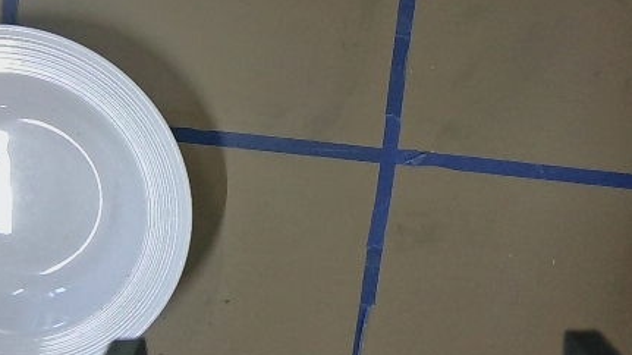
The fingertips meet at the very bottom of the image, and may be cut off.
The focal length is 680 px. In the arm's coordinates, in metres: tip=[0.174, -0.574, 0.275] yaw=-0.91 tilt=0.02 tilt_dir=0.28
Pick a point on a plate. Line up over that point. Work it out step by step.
Plate: pixel (9, 191)
Spot straight below the gripper: (317, 153)
Offset right in the image ≈ -0.196 m
Offset up in the image ≈ -0.019 m
Image right, in the arm's axes = (cos(yaw), sin(yaw)) = (cos(-0.91), sin(-0.91)) = (0.614, -0.790)
Image up, in the arm's axes = (-sin(yaw), cos(yaw)) = (0.790, 0.614)
Move = offset right * image right + offset up * image up = -0.196 * (0.614, -0.790) + (-0.019) * (0.790, 0.614) = (-0.135, 0.143) m
Target = tip + move = (0.174, -0.574) + (-0.135, 0.143) = (0.039, -0.431) m
Distance to move = sqrt((-0.135)^2 + 0.143^2) = 0.197 m
Already lined up (within 0.02 m)? 0.197 >= 0.02, so no
